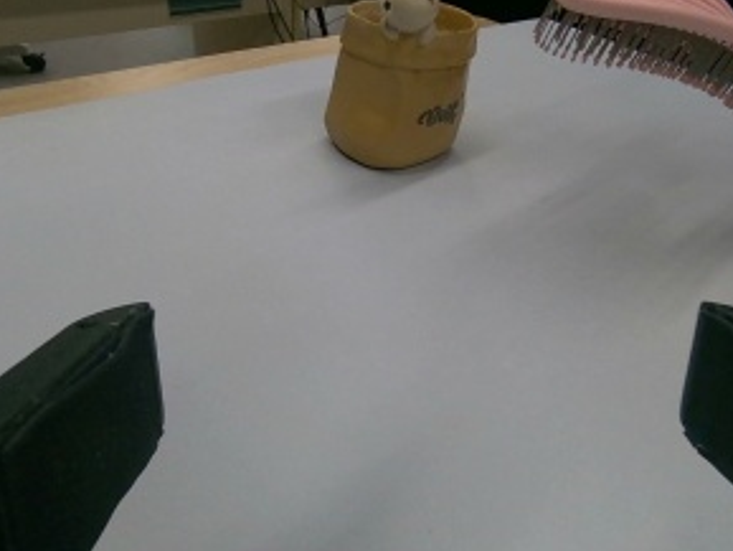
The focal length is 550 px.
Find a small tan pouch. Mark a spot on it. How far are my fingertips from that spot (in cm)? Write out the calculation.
Where the fingertips would meet: pixel (407, 325), depth ≈ 11.4 cm
Small tan pouch: pixel (394, 105), depth ≈ 29.8 cm
Ahead = object depth − fingertip depth = 29.8 − 11.4 = 18.4 cm
Right of the fingertips ≈ 0.9 cm
Down from the fingertips ≈ -10.7 cm
Total distance = √(ahead² + right² + down²) = √(18.4² + 0.9² + (-10.7)²) = 21.3 cm
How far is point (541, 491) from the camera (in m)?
0.176
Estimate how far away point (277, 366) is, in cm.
20.4
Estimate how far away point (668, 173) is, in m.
0.367
